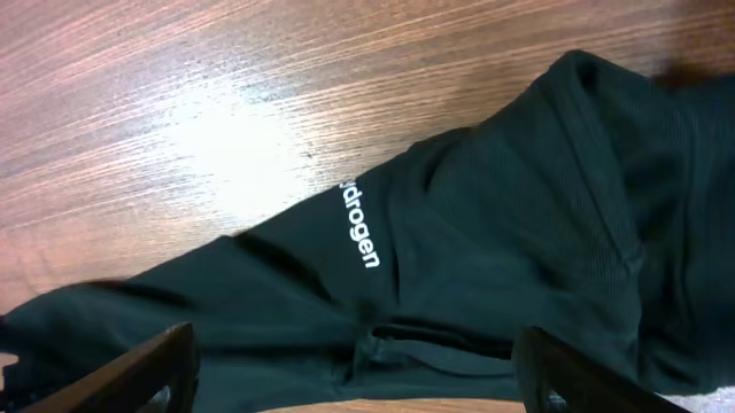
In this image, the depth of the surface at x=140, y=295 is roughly 12.2 inches.
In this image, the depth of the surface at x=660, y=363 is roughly 7.2 inches.
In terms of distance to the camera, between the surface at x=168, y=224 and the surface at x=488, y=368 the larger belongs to the surface at x=168, y=224.
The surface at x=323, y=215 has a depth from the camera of 9.2 inches.
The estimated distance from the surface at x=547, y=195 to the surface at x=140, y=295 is 12.4 inches.
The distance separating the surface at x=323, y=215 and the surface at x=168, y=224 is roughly 5.4 inches.
